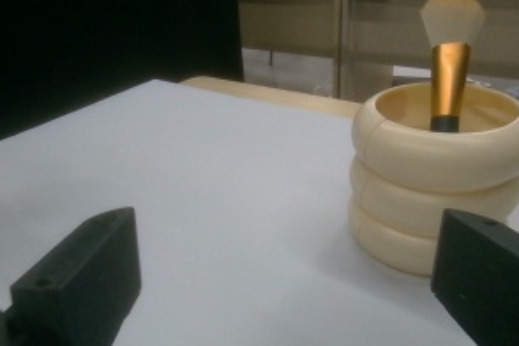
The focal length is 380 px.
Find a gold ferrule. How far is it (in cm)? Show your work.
Pixel: (449, 53)
Endpoints: (448, 116), (452, 44)
Apparent size = √((452 - 448)² + (116 - 44)²) = 72 px
Actual size ≈ 4.5 cm
Distance = focal length · actual size / apparent size = 380 · 4.5 / 72 = 23.8 cm
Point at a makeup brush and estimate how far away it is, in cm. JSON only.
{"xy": [452, 13], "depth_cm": 23.2}
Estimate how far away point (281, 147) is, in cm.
41.5
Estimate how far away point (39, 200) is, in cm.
37.3
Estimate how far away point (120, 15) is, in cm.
109.4
